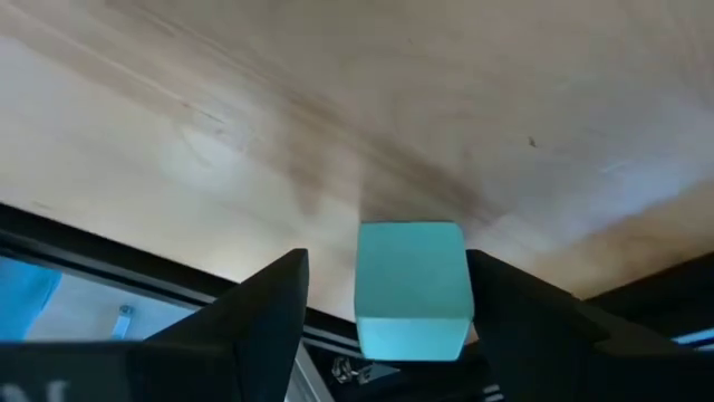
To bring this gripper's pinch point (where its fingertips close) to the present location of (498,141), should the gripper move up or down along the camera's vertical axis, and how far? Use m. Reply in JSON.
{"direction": "up", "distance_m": 0.031}

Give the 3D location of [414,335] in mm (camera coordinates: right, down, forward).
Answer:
(15, 35, 93)

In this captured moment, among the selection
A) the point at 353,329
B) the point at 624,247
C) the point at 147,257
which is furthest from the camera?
the point at 353,329

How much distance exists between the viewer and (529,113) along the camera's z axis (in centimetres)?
7.4

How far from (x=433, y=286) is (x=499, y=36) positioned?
2.31 inches

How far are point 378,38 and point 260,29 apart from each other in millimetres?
21

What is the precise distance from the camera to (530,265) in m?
0.116

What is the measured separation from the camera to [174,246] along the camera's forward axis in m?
0.120

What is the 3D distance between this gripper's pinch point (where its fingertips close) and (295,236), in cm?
3.0

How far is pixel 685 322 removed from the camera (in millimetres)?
112

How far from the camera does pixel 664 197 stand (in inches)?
3.50

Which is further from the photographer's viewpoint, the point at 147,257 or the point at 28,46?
the point at 147,257

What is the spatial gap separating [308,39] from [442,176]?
4.5cm

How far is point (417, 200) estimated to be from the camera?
9.6 cm

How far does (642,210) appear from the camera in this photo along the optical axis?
9.3 cm

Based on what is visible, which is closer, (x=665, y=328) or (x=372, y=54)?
(x=372, y=54)

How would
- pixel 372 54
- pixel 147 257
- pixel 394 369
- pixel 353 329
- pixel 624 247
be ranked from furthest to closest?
pixel 394 369
pixel 353 329
pixel 147 257
pixel 624 247
pixel 372 54

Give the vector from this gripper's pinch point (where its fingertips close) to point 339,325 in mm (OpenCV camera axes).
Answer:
(-17, 36, 47)

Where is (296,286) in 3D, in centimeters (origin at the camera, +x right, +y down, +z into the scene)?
(-1.4, 2.1, 8.4)

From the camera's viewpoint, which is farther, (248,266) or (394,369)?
(394,369)

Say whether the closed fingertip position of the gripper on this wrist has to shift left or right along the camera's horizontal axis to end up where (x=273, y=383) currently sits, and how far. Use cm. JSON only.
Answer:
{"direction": "left", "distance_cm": 2.7}

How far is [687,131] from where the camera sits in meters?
0.075

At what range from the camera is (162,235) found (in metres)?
0.115

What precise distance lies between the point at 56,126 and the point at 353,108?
0.234 feet

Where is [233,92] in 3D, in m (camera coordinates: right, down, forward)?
(-0.025, -0.022, 0.075)

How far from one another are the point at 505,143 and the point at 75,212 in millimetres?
124

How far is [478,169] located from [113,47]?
82mm
